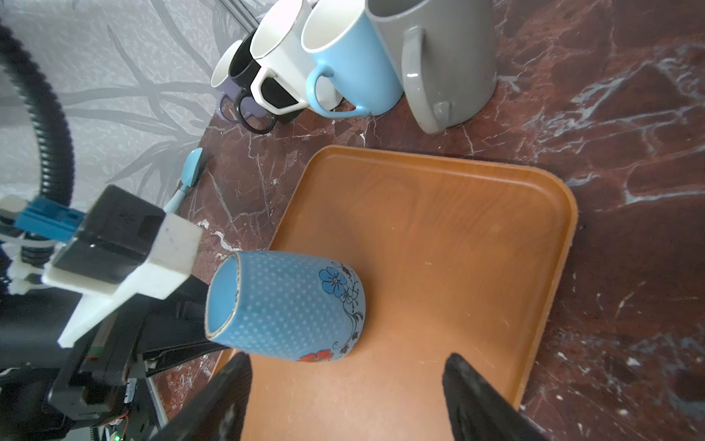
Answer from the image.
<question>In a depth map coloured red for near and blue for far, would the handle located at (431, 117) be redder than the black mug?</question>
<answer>yes</answer>
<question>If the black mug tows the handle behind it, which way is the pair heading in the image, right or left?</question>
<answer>left</answer>
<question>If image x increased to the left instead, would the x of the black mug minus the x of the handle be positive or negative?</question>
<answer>positive</answer>
